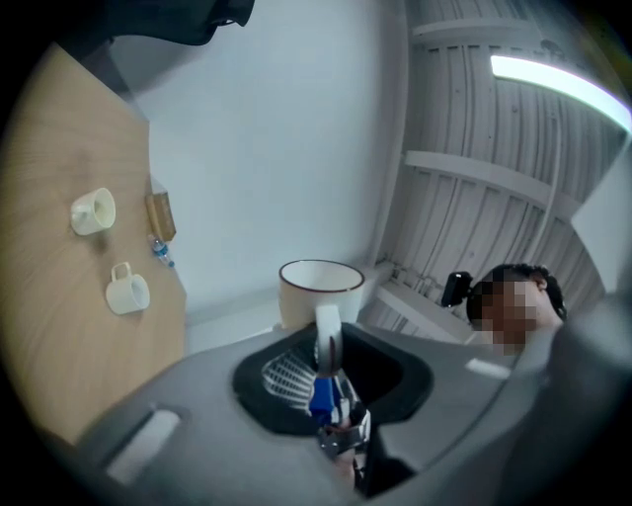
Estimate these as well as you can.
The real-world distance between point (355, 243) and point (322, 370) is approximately 149 cm.
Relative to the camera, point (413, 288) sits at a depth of 182 cm.
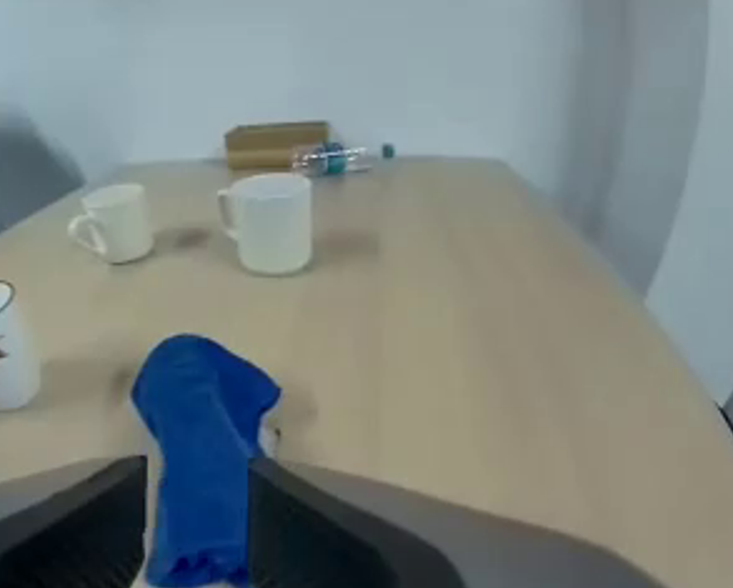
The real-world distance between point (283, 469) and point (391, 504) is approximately 3 cm.
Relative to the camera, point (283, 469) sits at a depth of 10 cm.
